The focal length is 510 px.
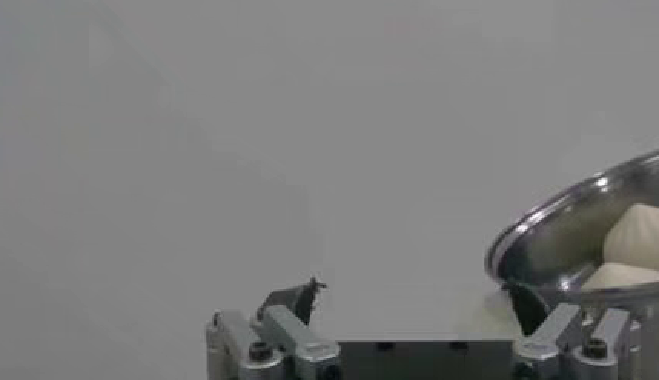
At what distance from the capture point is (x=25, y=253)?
631 mm

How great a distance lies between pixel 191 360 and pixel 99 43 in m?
0.38

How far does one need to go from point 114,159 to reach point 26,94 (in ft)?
0.40

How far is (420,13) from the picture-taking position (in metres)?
0.57

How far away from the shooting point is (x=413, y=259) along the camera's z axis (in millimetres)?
605

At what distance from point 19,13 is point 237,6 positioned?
244 mm

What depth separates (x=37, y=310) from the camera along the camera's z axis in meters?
0.64

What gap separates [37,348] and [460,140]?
558 millimetres

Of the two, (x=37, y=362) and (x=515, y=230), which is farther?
(x=37, y=362)

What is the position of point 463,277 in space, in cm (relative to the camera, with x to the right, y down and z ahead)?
(16.4, 10.6, 60.5)

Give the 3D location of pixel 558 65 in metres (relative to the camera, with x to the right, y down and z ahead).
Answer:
(0.274, -0.149, 0.572)

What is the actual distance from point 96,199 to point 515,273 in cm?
48.1

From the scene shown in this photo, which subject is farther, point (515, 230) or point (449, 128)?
point (449, 128)

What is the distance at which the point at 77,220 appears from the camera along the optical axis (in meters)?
0.62

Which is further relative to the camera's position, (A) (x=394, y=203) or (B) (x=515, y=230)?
(A) (x=394, y=203)

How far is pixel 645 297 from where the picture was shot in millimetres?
224

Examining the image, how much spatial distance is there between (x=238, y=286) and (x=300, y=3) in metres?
0.34

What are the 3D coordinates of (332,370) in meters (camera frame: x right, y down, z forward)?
(0.001, 0.055, 0.158)

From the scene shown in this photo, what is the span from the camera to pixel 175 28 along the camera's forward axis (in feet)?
1.94

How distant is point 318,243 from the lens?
609 mm

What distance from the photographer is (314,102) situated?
1.941 ft
